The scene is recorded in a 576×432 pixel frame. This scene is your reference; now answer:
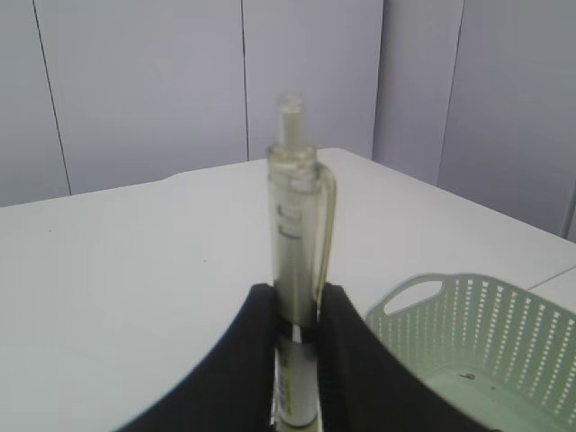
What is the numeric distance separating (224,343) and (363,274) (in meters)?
0.48

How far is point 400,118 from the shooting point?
1209mm

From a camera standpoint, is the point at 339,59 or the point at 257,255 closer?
the point at 257,255

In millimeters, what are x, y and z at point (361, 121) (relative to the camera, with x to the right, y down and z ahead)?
(203, -223, 1243)

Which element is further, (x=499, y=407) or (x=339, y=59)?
(x=339, y=59)

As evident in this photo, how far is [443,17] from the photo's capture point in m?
1.03

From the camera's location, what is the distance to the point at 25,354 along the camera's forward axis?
0.42 metres

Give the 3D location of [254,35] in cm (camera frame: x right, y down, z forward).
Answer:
(-7.8, -37.3, 100.0)

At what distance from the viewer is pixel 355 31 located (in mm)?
1132

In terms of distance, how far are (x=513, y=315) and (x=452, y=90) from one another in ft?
2.58

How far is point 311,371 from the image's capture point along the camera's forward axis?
0.12 metres

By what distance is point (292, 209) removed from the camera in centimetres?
9.5

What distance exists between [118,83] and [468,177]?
0.80 meters

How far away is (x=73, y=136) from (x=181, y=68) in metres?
0.26

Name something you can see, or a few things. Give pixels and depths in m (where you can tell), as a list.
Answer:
- basket (486,346): 0.391 m
- clear-bodied pen (297,233)

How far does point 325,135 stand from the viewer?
1.20m

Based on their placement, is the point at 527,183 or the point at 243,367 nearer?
the point at 243,367

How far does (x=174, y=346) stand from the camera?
43.2 centimetres
